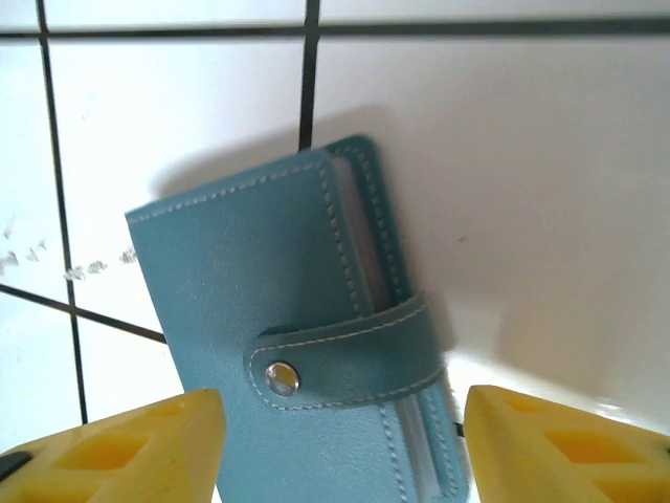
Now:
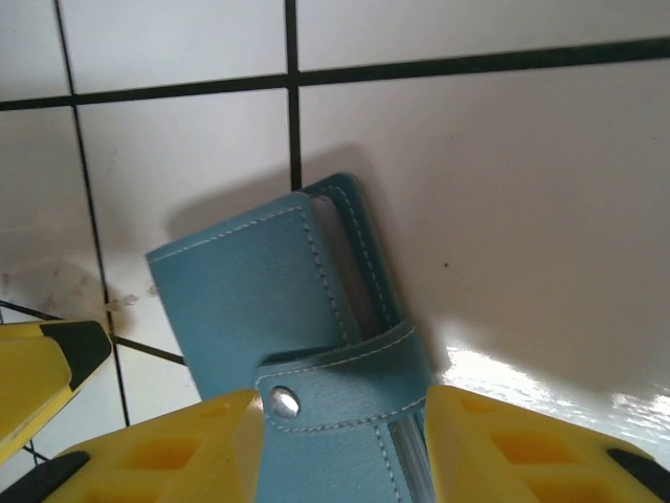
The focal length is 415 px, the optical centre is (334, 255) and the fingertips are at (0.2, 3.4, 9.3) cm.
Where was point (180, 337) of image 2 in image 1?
[160, 307]
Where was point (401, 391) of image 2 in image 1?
[412, 367]
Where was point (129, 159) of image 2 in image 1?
[108, 110]
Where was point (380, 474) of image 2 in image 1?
[381, 455]
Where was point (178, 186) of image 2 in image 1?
[162, 146]
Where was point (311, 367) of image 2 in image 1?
[316, 339]
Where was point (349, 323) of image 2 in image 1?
[362, 293]
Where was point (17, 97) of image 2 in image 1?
out of view
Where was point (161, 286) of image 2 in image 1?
[141, 250]
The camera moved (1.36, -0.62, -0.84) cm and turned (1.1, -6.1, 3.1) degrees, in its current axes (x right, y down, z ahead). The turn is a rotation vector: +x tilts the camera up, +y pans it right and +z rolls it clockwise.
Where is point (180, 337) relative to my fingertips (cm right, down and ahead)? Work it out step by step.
Match in image 1: (160, 307)
Lens distortion: small
With the camera's turn undone = (160, 307) rotated by (-1.1, 6.1, -3.1) degrees = (213, 321)
Parallax in x = 213 - 180 = 33 px
Pixels from centre = 213 - 334 = -121 px
Depth = (focal length * move right - pixels from centre * move ahead) / parallax = (415 * 1.36 - (-121) * (-0.84)) / 33 = (564.4 - 101.64) / 33 = 462.76 / 33 = 14.0 cm
Right of the camera = (x - centre x) * depth / focal length = (180 - 334) * 14.0 / 415 = -5.2 cm
Down from the camera = (y - centre y) * depth / focal length = (337 - 255) * 14.0 / 415 = 2.8 cm
From the fingertips = (right, down, depth) - fingertips = (-5.2, 2.8, 14.0) - (0.2, 3.4, 9.3) = (-5.4, -0.6, 4.7) cm
Would the fingertips close on that exact spot? no
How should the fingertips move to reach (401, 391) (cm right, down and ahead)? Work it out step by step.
Match in image 1: (412, 367)
Lens distortion: small
With the camera's turn undone = (412, 367) rotated by (-1.1, 6.1, -3.1) degrees = (466, 373)
Parallax in x = 466 - 401 = 65 px
Pixels from centre = 466 - 334 = 132 px
Depth = (focal length * move right - pixels from centre * move ahead) / parallax = (415 * 1.36 - 132 * (-0.84)) / 65 = (564.4 - (-110.88)) / 65 = 675.28 / 65 = 10.4 cm
Right of the camera = (x - centre x) * depth / focal length = (401 - 334) * 10.4 / 415 = 1.7 cm
Down from the camera = (y - centre y) * depth / focal length = (391 - 255) * 10.4 / 415 = 3.4 cm
From the fingertips = (right, down, depth) - fingertips = (1.7, 3.4, 10.4) - (0.2, 3.4, 9.3) = (1.5, 0.0, 1.1) cm
Would the fingertips close on that exact spot? maybe
